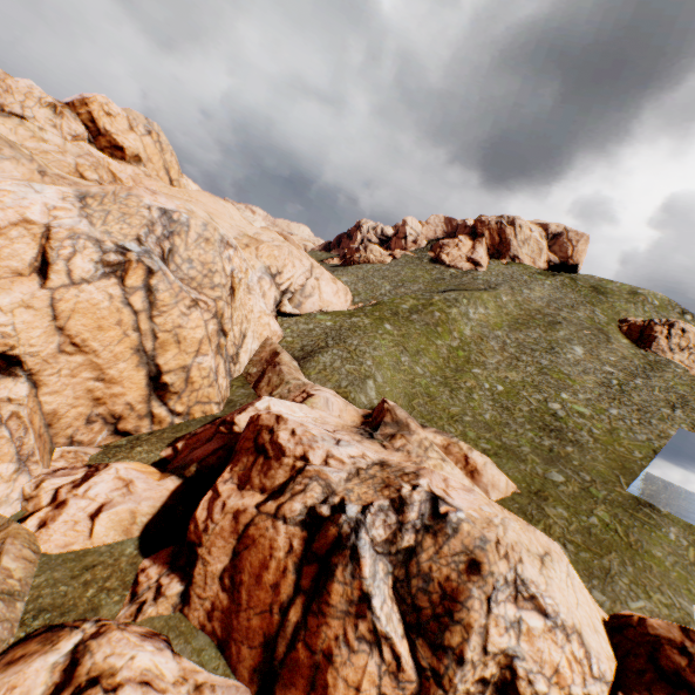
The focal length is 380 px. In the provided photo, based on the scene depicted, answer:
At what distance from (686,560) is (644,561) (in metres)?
2.99

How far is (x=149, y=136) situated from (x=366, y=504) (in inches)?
1957

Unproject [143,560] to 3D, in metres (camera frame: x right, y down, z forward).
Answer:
(-8.88, 9.34, 16.51)

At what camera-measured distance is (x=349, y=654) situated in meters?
11.6

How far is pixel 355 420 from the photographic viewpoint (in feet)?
96.1

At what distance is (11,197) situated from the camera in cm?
1924

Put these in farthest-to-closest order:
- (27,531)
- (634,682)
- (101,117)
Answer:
1. (101,117)
2. (27,531)
3. (634,682)

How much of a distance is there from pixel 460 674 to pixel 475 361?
37859 millimetres

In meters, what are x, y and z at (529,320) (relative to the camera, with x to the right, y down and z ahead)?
(29.37, -4.28, 59.67)

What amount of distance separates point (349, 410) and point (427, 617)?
18.4 meters

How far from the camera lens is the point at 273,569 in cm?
1382

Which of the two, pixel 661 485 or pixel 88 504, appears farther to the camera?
pixel 661 485

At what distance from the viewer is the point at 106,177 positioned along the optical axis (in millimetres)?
33815

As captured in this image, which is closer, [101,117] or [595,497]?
[595,497]

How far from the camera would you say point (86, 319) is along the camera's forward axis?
69.2 feet

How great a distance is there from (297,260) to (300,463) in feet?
109

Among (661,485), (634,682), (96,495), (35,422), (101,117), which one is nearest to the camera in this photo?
(634,682)

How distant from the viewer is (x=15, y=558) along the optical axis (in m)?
15.1

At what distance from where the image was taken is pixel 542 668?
11497mm

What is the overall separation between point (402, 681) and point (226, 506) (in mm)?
9034

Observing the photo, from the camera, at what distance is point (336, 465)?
16.9 m

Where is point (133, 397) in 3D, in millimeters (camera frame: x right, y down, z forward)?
(-13620, 3242, 24258)
